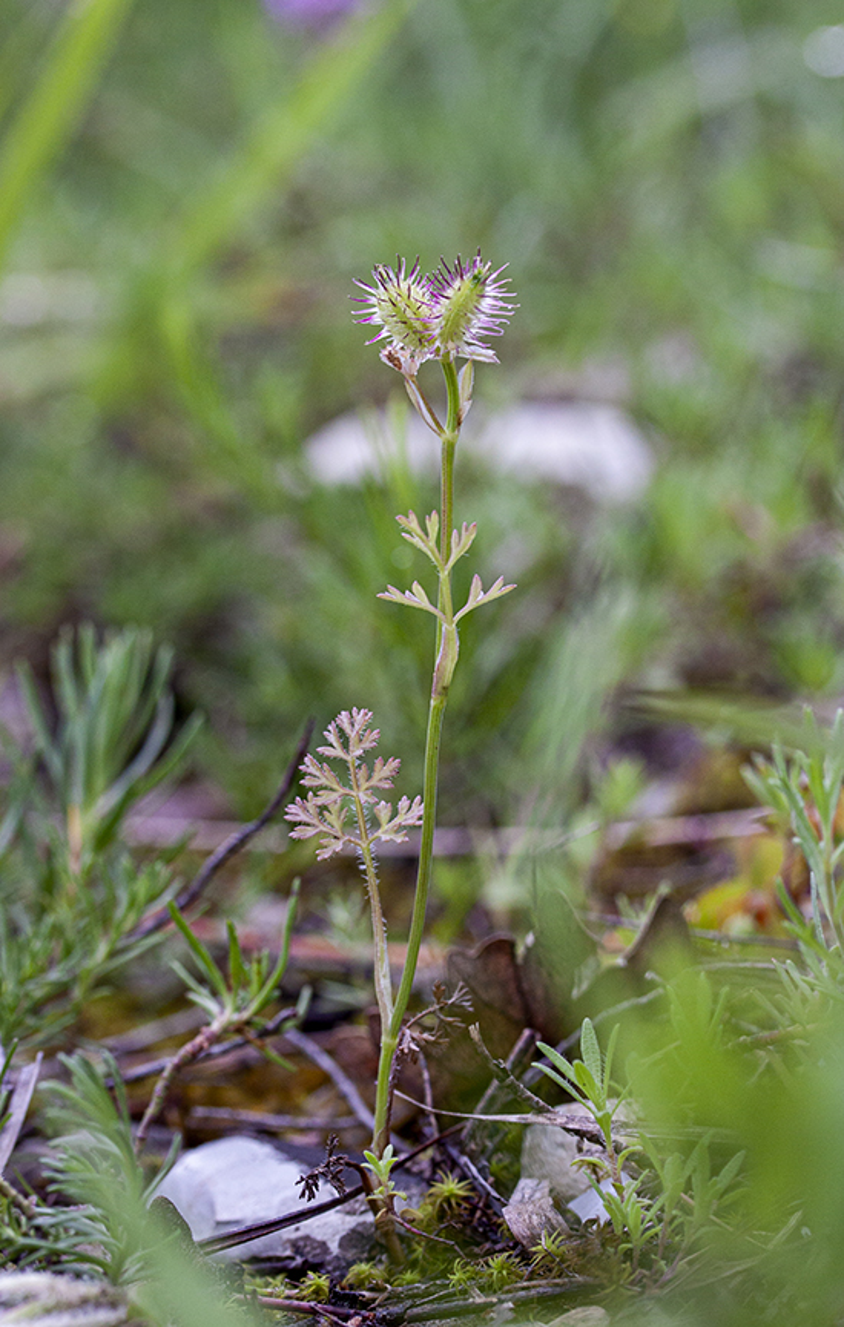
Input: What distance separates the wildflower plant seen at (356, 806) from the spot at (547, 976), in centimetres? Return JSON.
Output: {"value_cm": 4.2}
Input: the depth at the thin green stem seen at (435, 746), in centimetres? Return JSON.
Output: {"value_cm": 15.7}
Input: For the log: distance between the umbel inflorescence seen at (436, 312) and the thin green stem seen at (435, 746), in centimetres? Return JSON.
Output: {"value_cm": 4.8}
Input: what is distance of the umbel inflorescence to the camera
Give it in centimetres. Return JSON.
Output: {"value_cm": 15.3}
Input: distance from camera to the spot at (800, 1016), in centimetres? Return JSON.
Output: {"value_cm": 16.4}
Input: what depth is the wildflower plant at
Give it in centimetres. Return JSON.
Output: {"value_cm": 16.5}
